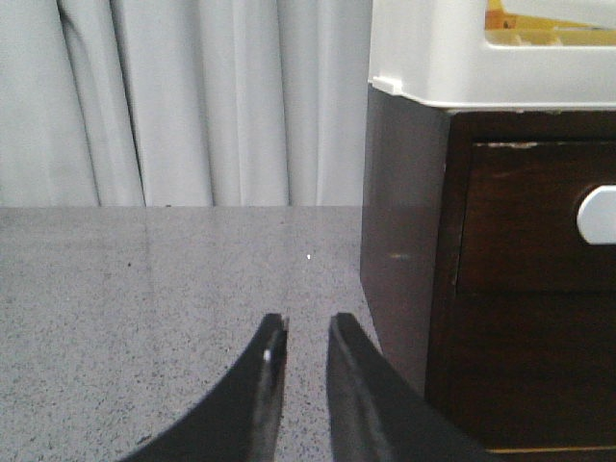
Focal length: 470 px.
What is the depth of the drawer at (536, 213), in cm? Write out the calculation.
Physical span ≈ 7.9 cm
Endpoints: (536, 142), (536, 291)
Span in pixels = 291 - 142 = 149 px
Distance = focal length * physical span / span in pixels = 470 * 7.9 / 149 = 24.9 cm
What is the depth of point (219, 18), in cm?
66.3
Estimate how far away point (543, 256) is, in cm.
24.6
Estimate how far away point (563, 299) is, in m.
0.254
